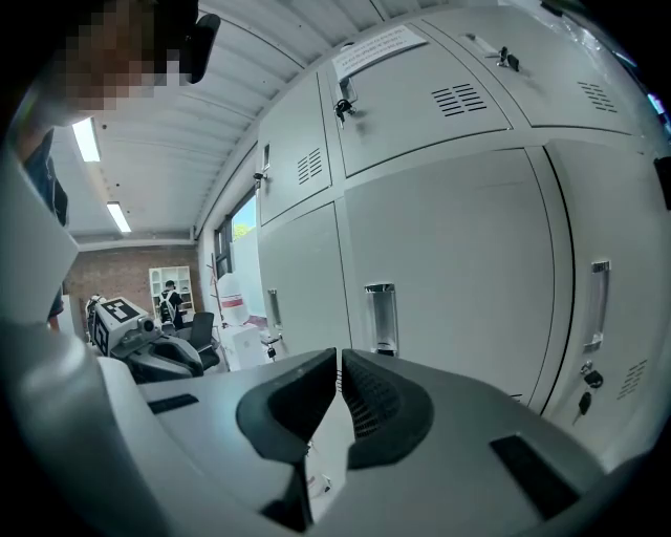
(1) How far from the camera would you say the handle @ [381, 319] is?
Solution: 22.7 centimetres
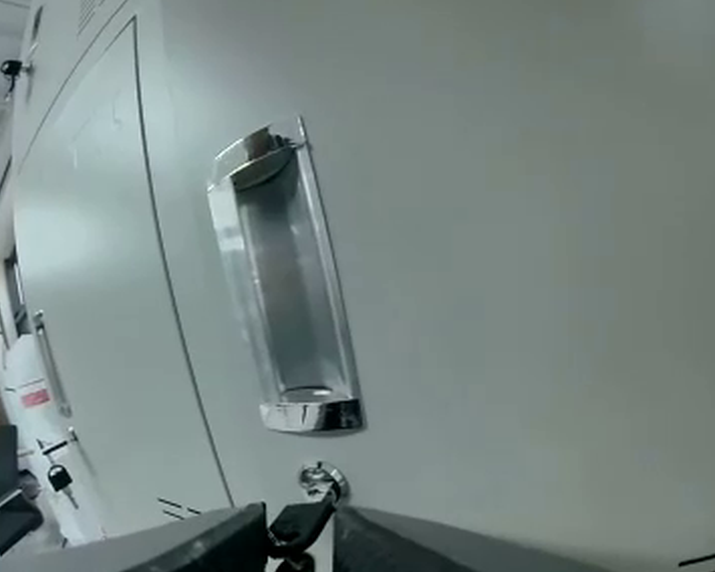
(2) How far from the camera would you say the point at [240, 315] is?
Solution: 11.8 centimetres
